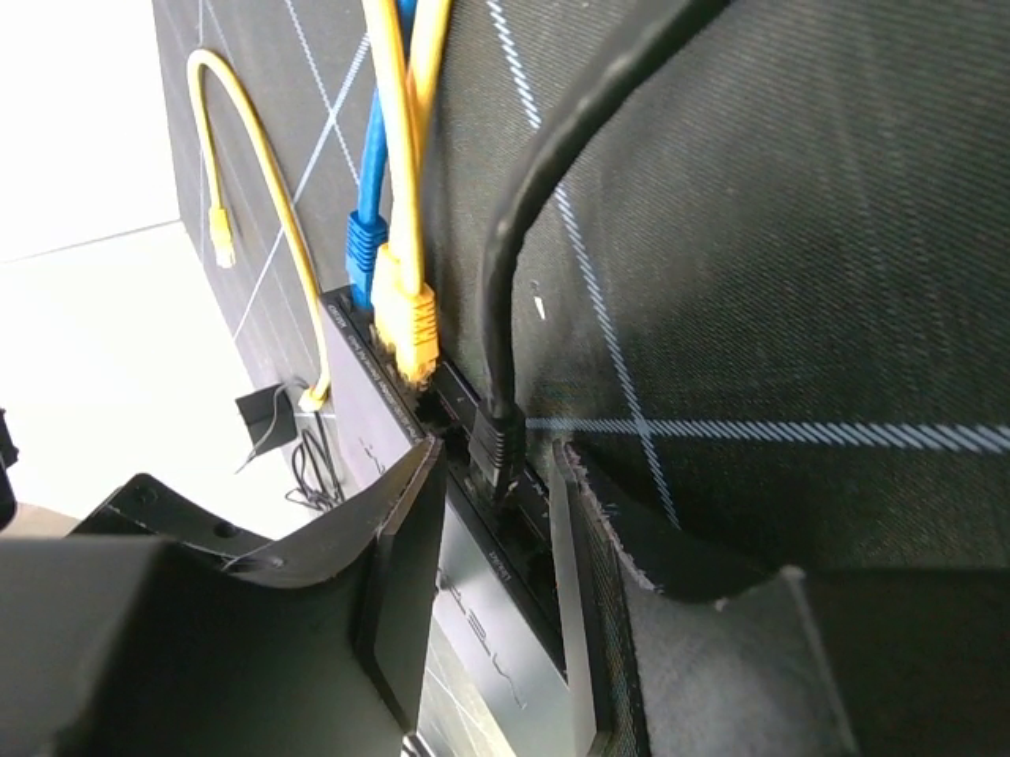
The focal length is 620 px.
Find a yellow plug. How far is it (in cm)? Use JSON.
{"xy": [223, 240], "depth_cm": 44.9}
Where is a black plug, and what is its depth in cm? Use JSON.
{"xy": [496, 440], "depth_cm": 14.1}
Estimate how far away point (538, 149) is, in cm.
7.7
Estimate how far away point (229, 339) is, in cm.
90.5
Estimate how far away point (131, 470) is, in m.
0.84
